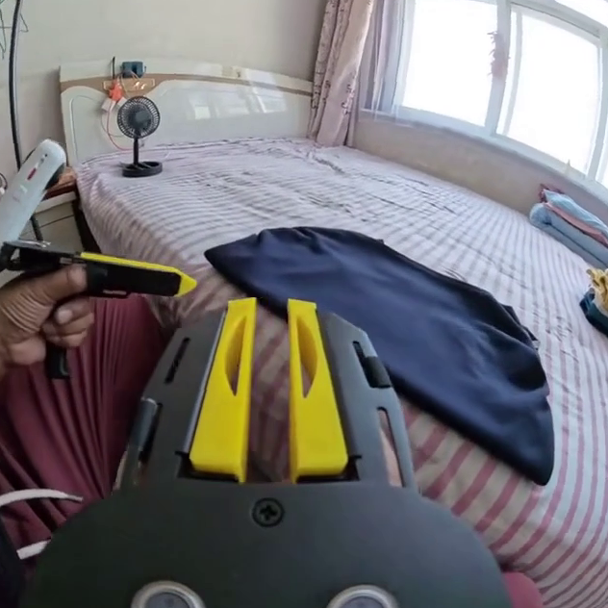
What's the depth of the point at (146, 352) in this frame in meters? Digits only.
0.36
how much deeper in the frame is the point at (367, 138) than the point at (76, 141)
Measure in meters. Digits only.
1.31
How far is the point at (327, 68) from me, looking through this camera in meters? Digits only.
1.94
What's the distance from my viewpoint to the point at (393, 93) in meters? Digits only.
2.10
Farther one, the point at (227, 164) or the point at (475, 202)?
point at (475, 202)
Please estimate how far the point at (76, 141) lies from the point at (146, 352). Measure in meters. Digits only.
1.55
